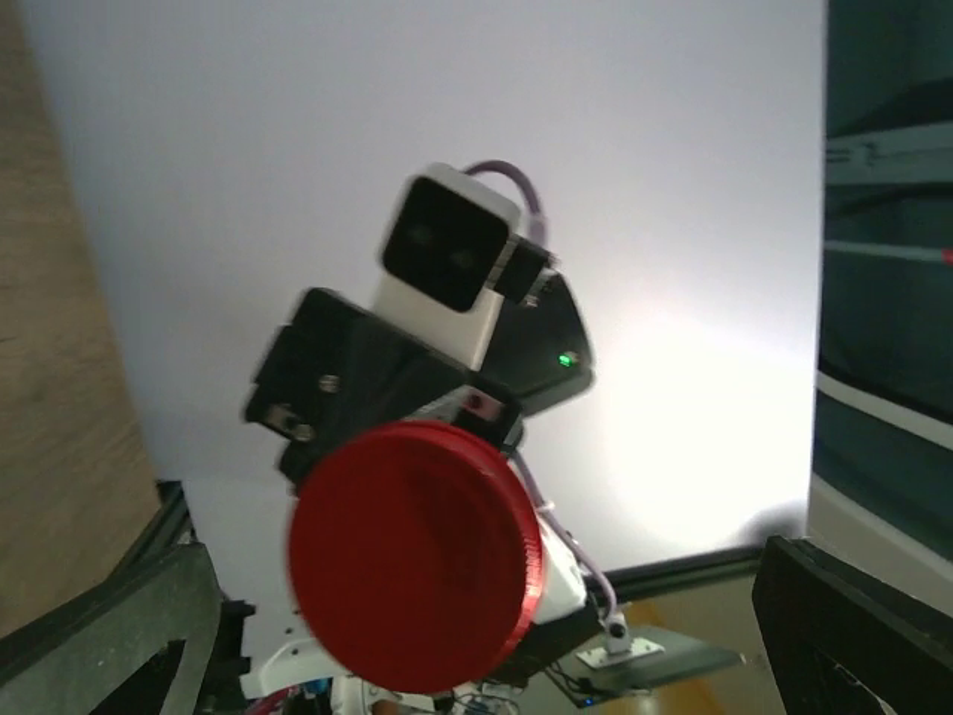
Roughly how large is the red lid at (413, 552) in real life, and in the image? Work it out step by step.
Real size: about 6.1 cm
Edge pixels: (373, 431), (458, 683)
Size in the image = sqrt((458 - 373)^2 + (683 - 431)^2) = 266 px
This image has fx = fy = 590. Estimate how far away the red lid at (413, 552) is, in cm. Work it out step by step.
Depth = focal length * real size / size in the image = 590 * 6.1 / 266 = 13.5 cm
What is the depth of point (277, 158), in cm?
69.3
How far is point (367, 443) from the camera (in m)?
0.136
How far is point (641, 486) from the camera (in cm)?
88.6
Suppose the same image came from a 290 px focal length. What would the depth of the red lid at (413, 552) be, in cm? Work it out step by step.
Depth = focal length * real size / size in the image = 290 * 6.1 / 266 = 6.7 cm
